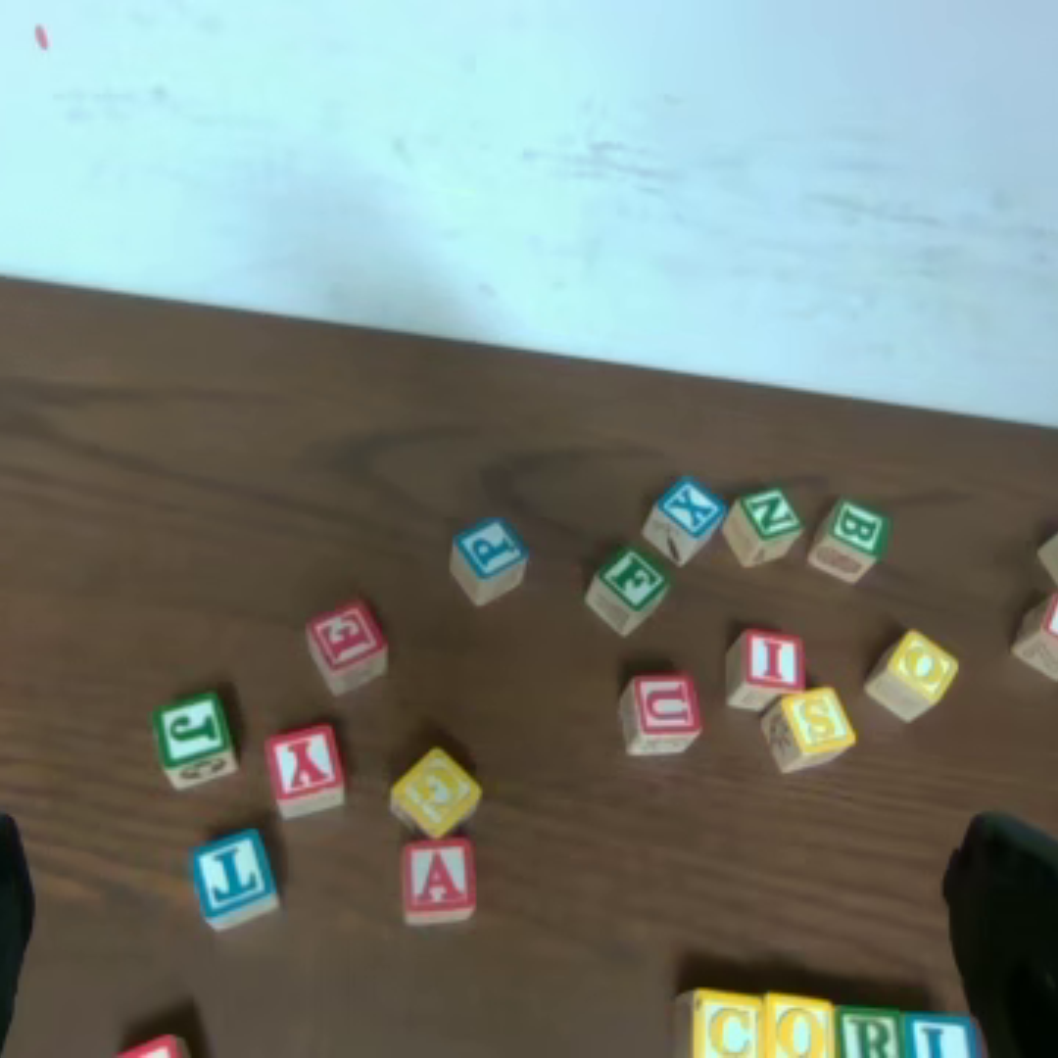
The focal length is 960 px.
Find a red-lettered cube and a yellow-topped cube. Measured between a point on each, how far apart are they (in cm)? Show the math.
Red-lettered cube: pixel (348, 648), depth ≈ 45.9 cm
Yellow-topped cube: pixel (433, 794), depth ≈ 42.8 cm
Difference across the image ≈ 7.5 cm
Depth difference = 45.9 - 42.8 = 3.1 cm
Distance = sqrt(difference across the image^2 + depth difference^2) = sqrt(7.5^2 + 3.1^2) = 8.1 cm
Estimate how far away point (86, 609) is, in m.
0.487
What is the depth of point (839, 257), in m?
0.522
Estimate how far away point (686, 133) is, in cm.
46.8
